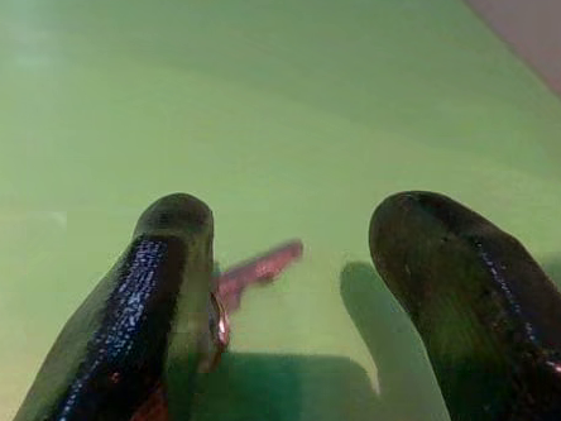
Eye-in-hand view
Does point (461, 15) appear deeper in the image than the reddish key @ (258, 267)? yes
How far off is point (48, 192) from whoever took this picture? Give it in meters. Roughly 0.123 m.
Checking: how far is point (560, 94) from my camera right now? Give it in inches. Estimated at 9.2 in.
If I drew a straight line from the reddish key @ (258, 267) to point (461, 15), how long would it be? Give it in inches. About 7.2 in, straight-line.
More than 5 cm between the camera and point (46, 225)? yes
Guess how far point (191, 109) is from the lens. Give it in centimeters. Depth: 14.9 cm.
